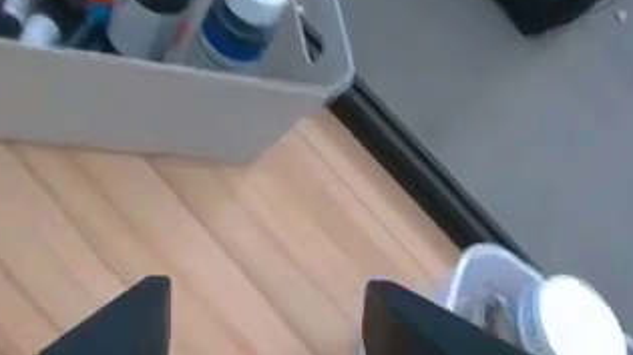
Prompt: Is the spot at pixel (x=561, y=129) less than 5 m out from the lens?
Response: yes

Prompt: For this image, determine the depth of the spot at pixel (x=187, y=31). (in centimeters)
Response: 32.4 cm

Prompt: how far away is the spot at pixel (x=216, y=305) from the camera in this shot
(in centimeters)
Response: 31.3 cm

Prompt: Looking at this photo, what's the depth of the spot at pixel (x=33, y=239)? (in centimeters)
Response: 28.1 cm

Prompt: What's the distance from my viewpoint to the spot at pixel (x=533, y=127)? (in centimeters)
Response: 208.8 cm

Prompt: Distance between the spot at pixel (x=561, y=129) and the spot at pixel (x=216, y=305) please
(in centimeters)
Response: 201.7 cm

